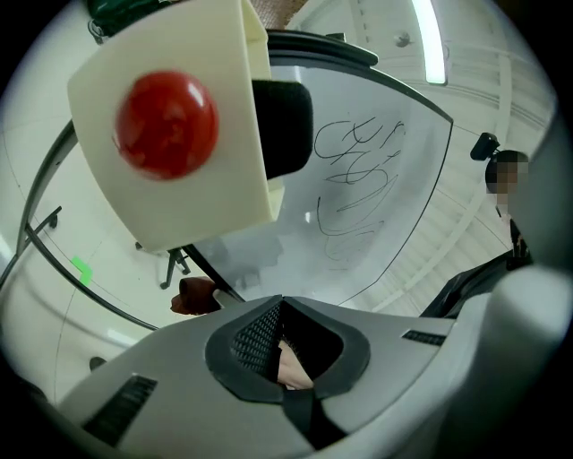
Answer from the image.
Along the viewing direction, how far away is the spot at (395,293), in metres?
Roughly 1.91 metres from the viewpoint.

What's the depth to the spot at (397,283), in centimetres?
About 197 centimetres.

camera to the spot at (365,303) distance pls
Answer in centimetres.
Its depth is about 280 centimetres.

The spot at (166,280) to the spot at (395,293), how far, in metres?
Somewhere around 3.27 metres.

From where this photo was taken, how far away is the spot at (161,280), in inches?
The camera is 33 inches from the spot at (161,280).

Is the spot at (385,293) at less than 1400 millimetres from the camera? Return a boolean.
False

